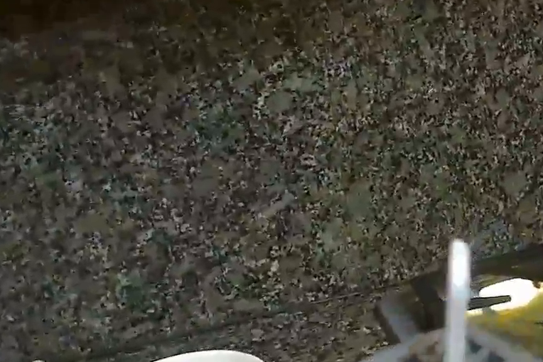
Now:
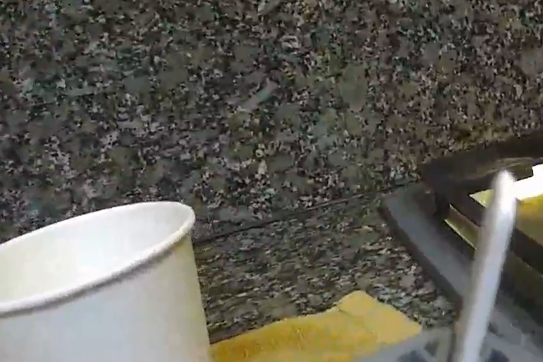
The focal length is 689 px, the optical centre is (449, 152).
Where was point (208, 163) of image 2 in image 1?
[228, 261]
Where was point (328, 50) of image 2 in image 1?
[340, 168]
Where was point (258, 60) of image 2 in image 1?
[279, 174]
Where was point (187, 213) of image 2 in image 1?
out of view
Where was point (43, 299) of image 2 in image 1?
out of view
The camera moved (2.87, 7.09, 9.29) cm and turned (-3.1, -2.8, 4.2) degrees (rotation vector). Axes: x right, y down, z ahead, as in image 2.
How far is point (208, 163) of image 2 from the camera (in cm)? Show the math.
Same point in image 1: (228, 261)
Lens distortion: small
With the camera's turn undone = (228, 261) rotated by (3.1, 2.8, -4.2) degrees = (273, 236)
Parallax in y = 236 − 163 = 73 px
Pixels from centre = 236 − 152 = 84 px
Depth = (focal length × move down − pixels from centre × move ahead) / parallax = (689 × 7.09 − 84 × 9.29) / 73 = (4885.01 − 780.36) / 73 = 4104.65 / 73 = 56.2 cm
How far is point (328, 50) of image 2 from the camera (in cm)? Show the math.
Same point in image 1: (340, 168)
Lens distortion: small
With the camera's turn undone = (340, 168) rotated by (3.1, 2.8, -4.2) degrees = (374, 137)
Parallax in y = 137 − 50 = 87 px
Pixels from centre = 137 − 152 = -15 px
Depth = (focal length × move down − pixels from centre × move ahead) / parallax = (689 × 7.09 − (-15) × 9.29) / 87 = (4885.01 − (-139.35)) / 87 = 5024.36 / 87 = 57.8 cm
